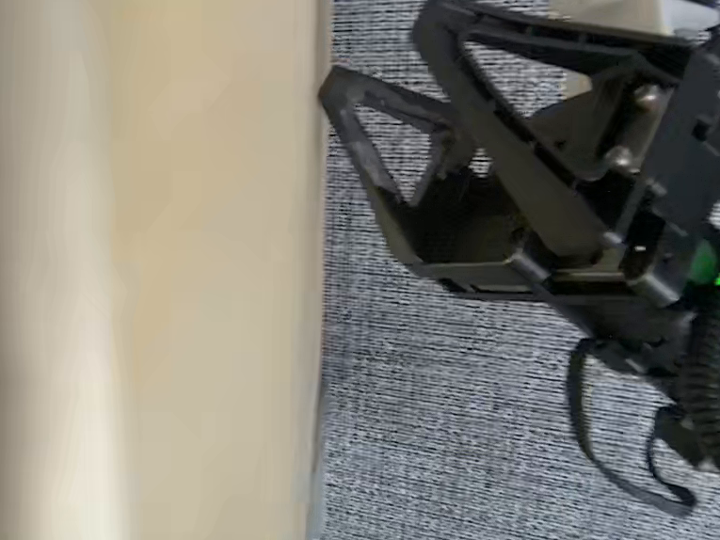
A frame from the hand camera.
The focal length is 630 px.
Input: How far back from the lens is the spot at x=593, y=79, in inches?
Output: about 8.6 in
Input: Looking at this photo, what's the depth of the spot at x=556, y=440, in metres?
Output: about 0.617 m
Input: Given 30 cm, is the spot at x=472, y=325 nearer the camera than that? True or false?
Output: false
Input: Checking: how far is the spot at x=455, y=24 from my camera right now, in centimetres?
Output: about 23.5 cm
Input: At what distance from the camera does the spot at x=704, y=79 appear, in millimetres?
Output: about 207 mm
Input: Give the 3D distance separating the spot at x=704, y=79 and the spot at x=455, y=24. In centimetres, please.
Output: about 7.3 cm
